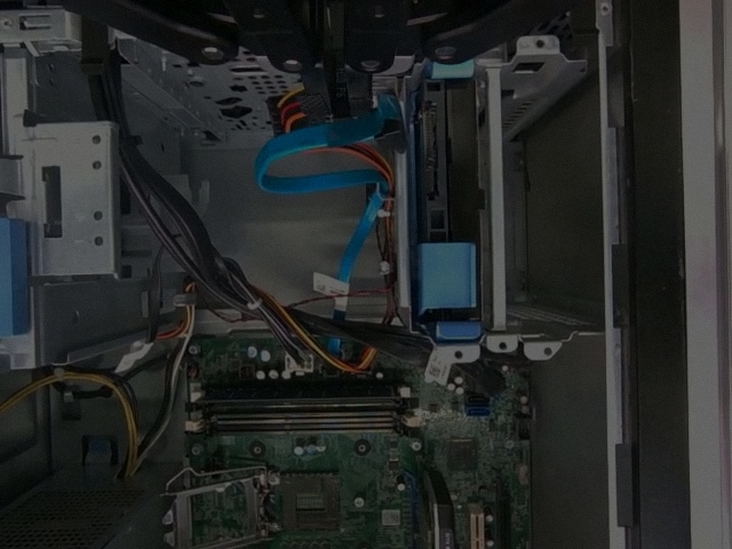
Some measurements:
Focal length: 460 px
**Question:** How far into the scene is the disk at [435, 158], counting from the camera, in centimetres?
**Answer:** 18.8

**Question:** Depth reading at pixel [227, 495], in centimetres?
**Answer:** 32.3

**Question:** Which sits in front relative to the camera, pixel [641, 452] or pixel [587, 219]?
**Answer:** pixel [641, 452]

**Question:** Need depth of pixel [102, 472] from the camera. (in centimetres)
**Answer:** 32.0

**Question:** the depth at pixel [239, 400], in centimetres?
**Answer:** 29.1

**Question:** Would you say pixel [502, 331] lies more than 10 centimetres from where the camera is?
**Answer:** Yes

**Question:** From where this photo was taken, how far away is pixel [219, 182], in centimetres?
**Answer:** 34.0

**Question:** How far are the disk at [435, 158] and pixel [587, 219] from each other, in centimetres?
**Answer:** 9.9

